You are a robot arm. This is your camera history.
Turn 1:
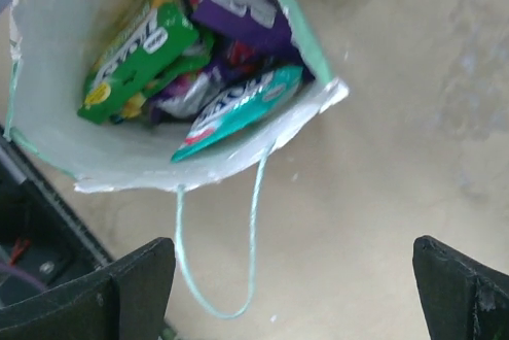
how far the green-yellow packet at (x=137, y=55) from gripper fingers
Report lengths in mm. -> 262
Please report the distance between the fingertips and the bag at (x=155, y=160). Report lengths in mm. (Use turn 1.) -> 227
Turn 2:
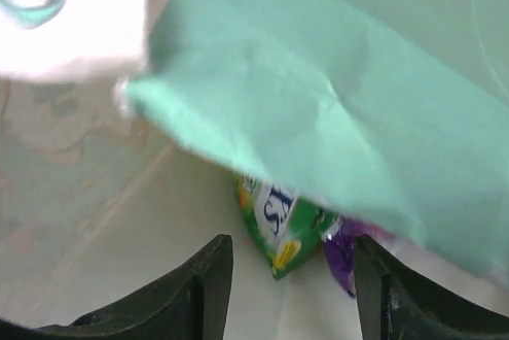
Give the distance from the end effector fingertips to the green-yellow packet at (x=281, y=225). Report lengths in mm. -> 57
